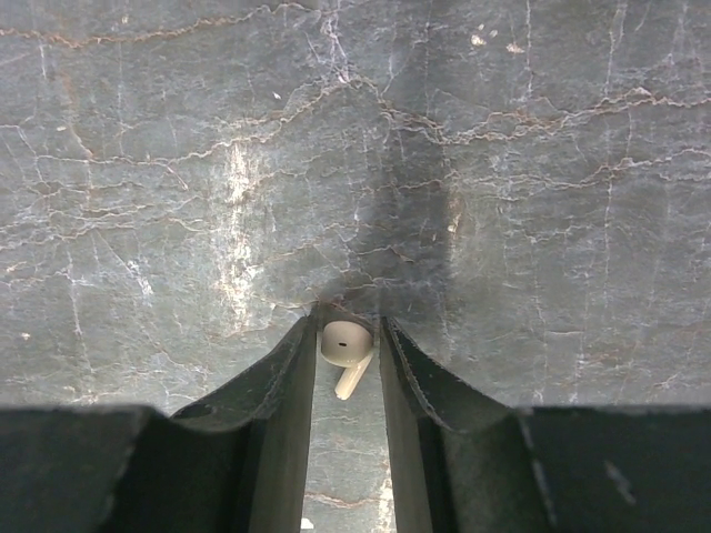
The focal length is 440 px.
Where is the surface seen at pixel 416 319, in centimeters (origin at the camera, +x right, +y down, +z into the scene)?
(2.2, 1.8, 15.0)

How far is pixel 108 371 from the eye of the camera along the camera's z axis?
169 millimetres

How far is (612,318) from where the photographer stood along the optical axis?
0.144 metres

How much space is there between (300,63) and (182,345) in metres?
0.107

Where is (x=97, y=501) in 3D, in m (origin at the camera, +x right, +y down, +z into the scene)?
(-0.018, 0.016, 0.030)

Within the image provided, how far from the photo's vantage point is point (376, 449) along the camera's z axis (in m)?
0.169

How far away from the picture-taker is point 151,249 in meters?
0.151

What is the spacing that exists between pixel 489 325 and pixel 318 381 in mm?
65

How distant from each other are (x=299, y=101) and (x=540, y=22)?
0.235 feet

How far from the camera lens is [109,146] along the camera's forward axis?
0.141 meters

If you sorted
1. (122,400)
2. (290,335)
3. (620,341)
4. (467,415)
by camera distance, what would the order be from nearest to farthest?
1. (467,415)
2. (290,335)
3. (620,341)
4. (122,400)

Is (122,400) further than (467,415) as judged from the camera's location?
Yes

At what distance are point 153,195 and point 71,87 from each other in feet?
0.134

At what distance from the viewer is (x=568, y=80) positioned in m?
0.123

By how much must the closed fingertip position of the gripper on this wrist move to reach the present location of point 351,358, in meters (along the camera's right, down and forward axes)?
(0.001, 0.011, 0.003)

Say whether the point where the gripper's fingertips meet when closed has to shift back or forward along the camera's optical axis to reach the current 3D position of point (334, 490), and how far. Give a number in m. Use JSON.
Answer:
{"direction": "forward", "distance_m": 0.028}

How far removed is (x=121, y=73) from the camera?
133 millimetres

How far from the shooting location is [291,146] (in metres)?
0.136

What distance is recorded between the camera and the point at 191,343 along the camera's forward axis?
0.161 m

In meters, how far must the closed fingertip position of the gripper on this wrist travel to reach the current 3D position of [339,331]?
0.004

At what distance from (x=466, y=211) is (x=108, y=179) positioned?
0.118 metres

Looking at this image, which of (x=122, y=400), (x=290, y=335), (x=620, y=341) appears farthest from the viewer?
(x=122, y=400)

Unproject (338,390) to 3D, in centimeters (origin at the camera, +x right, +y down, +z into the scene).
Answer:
(-0.6, 4.5, 16.0)

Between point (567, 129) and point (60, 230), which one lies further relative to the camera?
point (60, 230)

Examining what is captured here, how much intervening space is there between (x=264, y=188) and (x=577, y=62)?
9.9cm

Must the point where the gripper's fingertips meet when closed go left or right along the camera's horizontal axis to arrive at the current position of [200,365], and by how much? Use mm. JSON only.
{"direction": "left", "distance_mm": 56}
